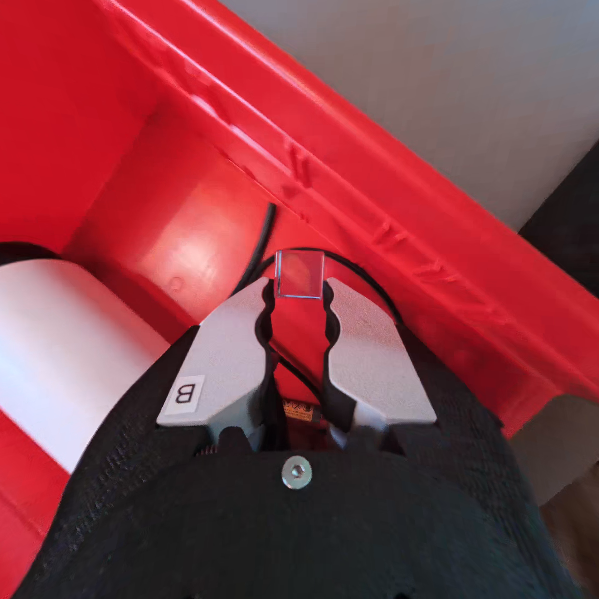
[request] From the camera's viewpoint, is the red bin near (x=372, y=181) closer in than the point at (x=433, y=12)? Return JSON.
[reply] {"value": true}
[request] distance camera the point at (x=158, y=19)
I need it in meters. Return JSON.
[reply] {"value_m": 0.084}
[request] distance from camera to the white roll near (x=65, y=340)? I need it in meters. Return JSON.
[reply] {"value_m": 0.124}
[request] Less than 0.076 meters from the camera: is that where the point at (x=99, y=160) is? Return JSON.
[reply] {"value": false}
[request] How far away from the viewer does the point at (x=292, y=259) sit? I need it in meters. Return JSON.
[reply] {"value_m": 0.132}
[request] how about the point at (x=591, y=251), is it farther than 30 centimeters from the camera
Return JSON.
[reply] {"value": false}
